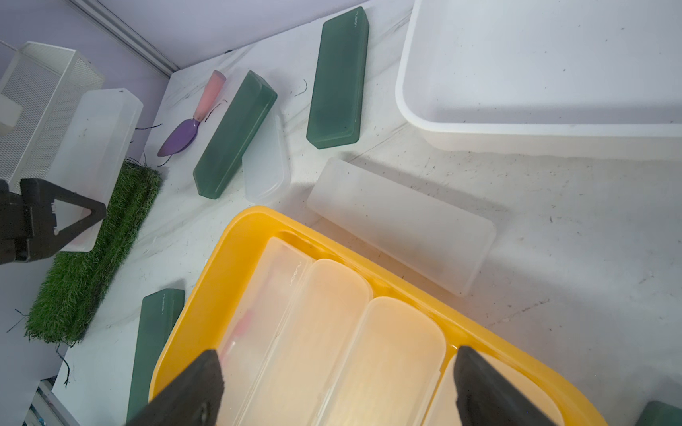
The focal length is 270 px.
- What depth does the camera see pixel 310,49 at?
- About 0.452 m.
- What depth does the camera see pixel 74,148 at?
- About 0.312 m.
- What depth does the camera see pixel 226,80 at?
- About 0.548 m.
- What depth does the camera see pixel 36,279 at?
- About 0.519 m.
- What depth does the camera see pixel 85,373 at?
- About 0.474 m.
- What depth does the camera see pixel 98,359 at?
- About 0.470 m.
